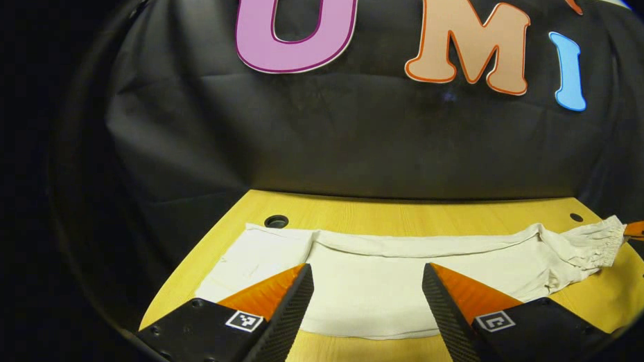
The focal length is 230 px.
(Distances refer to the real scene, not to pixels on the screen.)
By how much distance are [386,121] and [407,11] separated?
145mm

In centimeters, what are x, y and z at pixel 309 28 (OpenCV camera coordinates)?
(-2.3, -17.5, 17.7)

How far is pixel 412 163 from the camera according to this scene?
10.36 inches

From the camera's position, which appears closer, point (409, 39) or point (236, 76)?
point (409, 39)

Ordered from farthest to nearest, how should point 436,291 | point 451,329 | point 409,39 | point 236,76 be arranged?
point 236,76, point 409,39, point 436,291, point 451,329

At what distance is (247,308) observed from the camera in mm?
91

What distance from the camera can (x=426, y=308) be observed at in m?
0.156

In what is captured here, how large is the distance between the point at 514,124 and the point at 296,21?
11.67 inches

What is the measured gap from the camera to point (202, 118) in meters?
0.274

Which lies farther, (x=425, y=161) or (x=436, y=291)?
(x=425, y=161)

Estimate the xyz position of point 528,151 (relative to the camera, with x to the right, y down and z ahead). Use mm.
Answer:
(288, -45, 210)

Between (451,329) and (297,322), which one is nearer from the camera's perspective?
(451,329)

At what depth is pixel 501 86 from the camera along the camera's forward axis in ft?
0.559

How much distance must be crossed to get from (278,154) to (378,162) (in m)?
0.132

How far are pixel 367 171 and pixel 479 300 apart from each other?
226 mm

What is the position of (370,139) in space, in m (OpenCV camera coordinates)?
(0.056, -0.056, 0.253)

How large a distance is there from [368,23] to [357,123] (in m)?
0.129

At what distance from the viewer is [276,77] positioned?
0.736 feet

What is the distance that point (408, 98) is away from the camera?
211 mm

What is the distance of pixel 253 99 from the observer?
9.73 inches

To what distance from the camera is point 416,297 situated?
171 mm

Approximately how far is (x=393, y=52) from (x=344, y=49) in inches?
1.99

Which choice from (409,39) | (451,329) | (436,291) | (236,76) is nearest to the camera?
(451,329)
